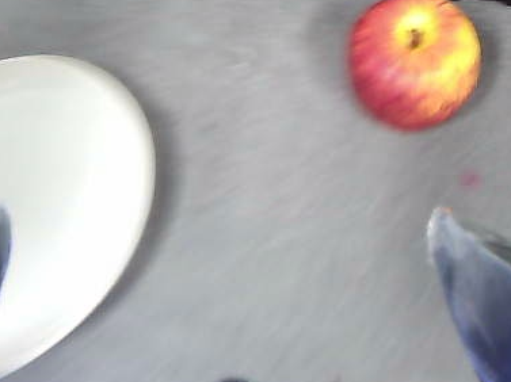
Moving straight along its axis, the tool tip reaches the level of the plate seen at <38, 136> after 26.8 centimeters.
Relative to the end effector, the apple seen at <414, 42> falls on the right.
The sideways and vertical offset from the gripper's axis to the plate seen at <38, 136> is 12.7 centimeters left and 9.7 centimeters down.
